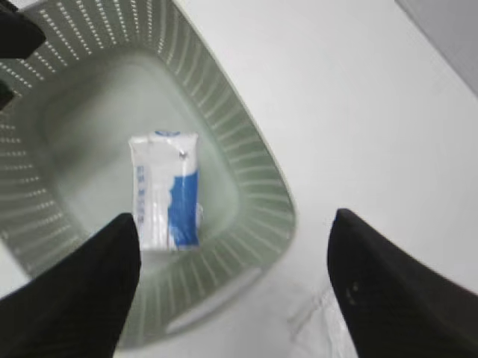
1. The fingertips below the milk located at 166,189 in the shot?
Yes.
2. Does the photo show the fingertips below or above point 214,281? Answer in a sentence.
In the photo, the fingertips are above point 214,281.
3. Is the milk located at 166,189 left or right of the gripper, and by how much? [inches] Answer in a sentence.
I need to move sideways to line up with the milk located at 166,189, and the move is 1.6 inches to the left.
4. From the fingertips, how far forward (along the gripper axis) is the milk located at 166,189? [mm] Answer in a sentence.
Looking down the gripper's axis, the fingertips are behind the milk located at 166,189 by 96 millimetres.
